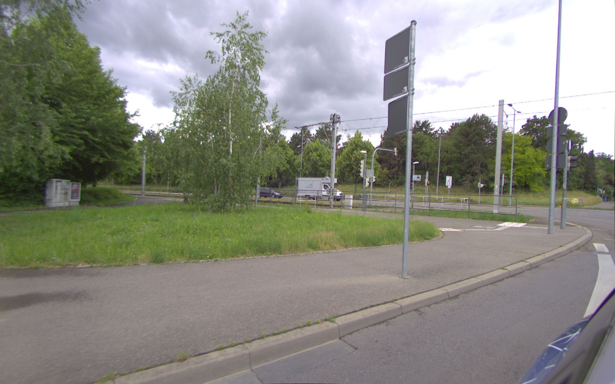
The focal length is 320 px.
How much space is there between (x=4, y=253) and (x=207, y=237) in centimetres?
354

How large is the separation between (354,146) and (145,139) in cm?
3559

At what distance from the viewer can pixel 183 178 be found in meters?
11.9

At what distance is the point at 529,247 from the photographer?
7.67 m

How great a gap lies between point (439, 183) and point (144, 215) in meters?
52.9

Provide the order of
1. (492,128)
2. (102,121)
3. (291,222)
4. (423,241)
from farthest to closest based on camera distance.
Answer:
(492,128)
(102,121)
(291,222)
(423,241)

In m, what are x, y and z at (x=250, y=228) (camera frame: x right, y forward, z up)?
(-1.47, 8.73, -1.06)

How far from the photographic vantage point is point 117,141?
66.6ft

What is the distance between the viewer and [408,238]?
352 inches

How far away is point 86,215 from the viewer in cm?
1037

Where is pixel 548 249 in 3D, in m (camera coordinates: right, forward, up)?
(5.71, 7.40, -1.36)

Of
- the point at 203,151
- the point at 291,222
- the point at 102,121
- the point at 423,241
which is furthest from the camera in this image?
the point at 102,121

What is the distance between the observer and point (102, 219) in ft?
31.1

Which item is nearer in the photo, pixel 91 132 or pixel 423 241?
pixel 423 241

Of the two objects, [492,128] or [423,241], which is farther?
[492,128]

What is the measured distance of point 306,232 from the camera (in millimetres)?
8677

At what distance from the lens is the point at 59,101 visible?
18.3m

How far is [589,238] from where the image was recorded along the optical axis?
9.38 metres

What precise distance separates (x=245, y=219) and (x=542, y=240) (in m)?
8.53

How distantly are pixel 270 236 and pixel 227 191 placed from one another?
16.8 ft

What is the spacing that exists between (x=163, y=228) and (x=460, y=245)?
7.39 m

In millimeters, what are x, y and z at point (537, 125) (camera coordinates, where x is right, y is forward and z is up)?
(50109, 68170, 12902)

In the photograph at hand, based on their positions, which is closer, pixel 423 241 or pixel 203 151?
pixel 423 241
